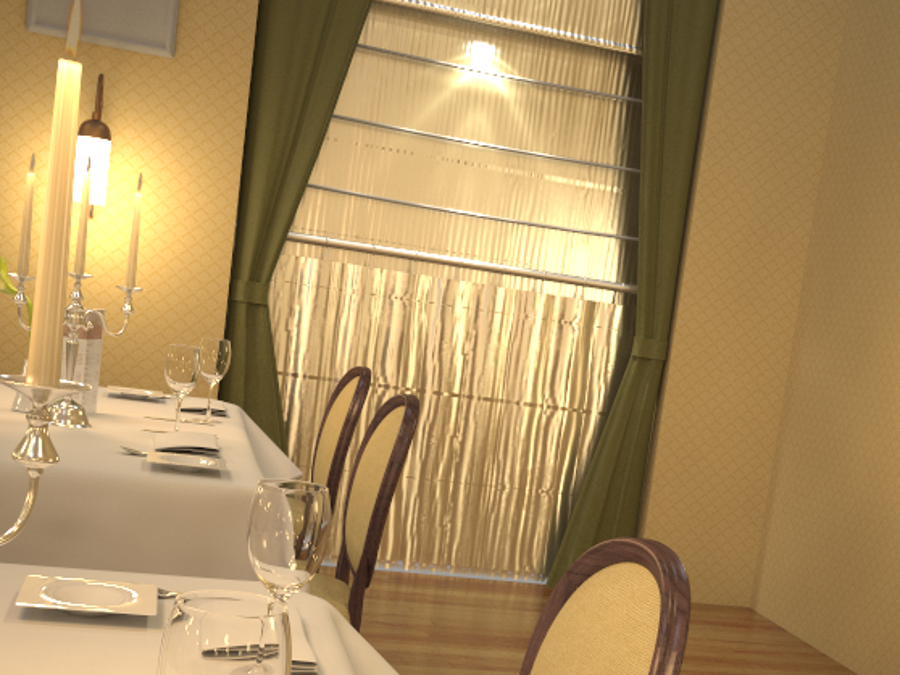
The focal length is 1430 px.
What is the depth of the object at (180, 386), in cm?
349.2
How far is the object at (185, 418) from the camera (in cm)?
387.6
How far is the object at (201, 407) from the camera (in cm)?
424.3
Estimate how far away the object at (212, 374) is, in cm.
396.1
